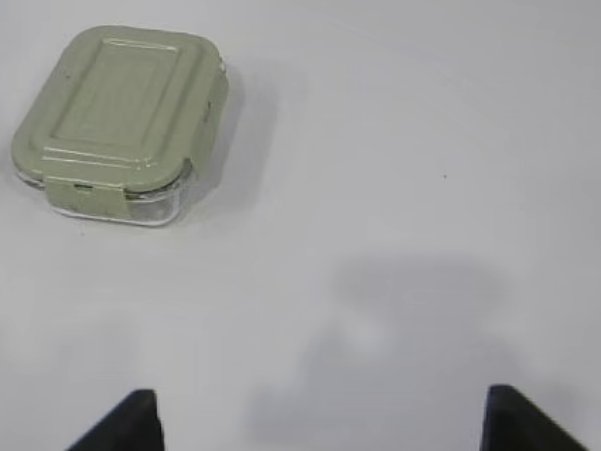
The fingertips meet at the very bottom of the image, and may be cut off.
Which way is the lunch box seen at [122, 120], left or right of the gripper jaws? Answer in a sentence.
The lunch box seen at [122, 120] is positioned to the gripper's left.

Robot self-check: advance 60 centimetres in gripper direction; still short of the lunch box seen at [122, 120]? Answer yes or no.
No.

